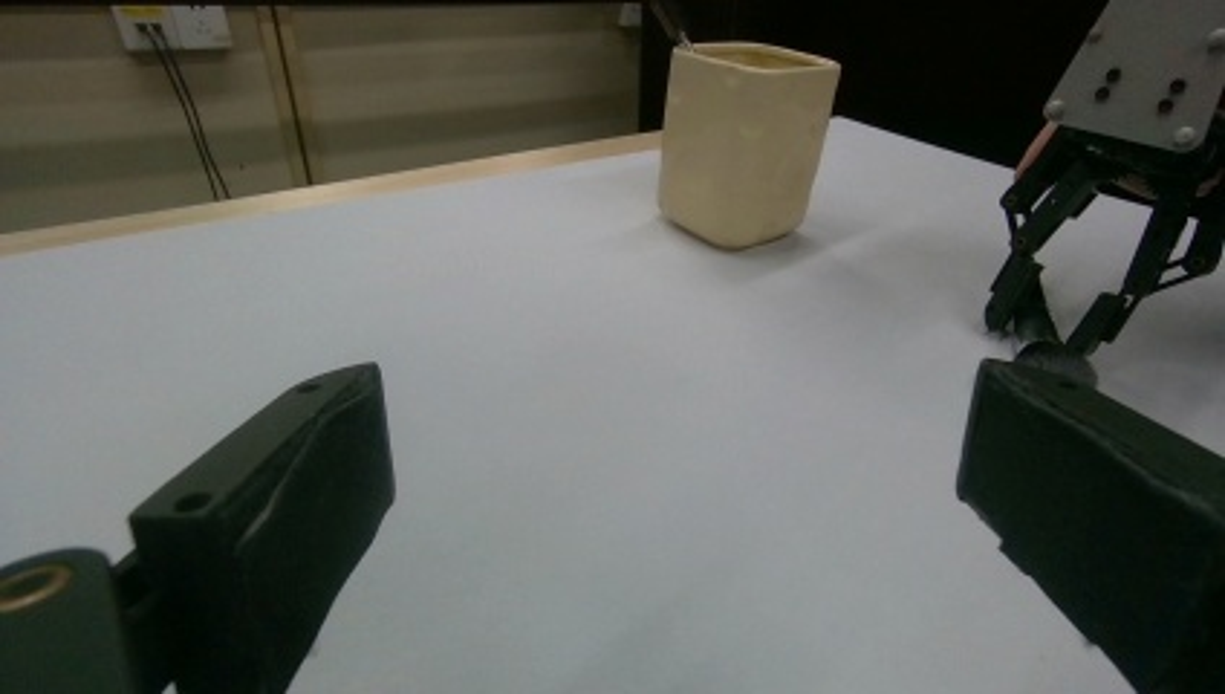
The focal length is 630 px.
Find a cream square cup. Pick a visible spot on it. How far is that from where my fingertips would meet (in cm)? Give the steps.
Where the fingertips would meet: pixel (666, 389), depth ~ 11.4 cm
Cream square cup: pixel (749, 91), depth ~ 33.9 cm
Ahead = object depth - fingertip depth = 33.9 - 11.4 = 22.5 cm
Right of the fingertips ~ 6.4 cm
Down from the fingertips ~ -14.7 cm
Distance = sqrt(ahead**2 + right**2 + down**2) = sqrt(22.5**2 + 6.4**2 + (-14.7)**2) = 27.6 cm
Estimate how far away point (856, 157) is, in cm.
58.4
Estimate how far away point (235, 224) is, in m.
0.38
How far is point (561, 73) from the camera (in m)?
1.72
